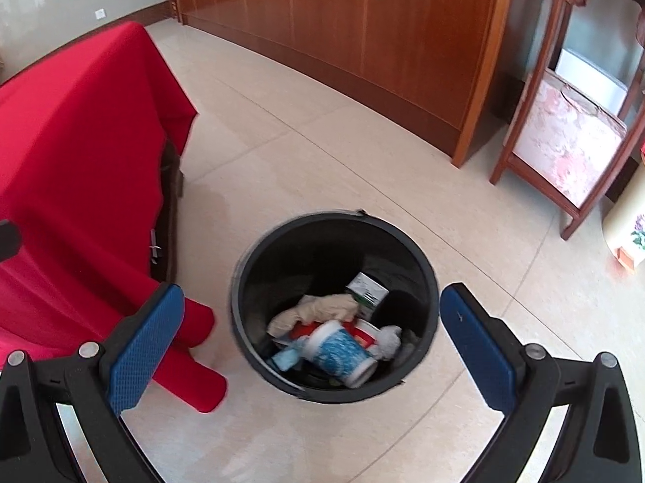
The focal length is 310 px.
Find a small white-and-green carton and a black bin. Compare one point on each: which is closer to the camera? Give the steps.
Small white-and-green carton: pixel (368, 291), depth ~ 44.5 cm
Black bin: pixel (239, 301), depth ~ 32.2 cm
Compare the depths: 32.2 < 44.5
Answer: black bin
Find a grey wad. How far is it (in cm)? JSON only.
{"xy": [388, 338], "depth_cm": 37.7}
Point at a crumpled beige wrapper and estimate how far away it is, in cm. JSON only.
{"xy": [314, 311], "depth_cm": 43.5}
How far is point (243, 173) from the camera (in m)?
0.816
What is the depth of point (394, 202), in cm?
73.9
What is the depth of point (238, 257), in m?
0.642
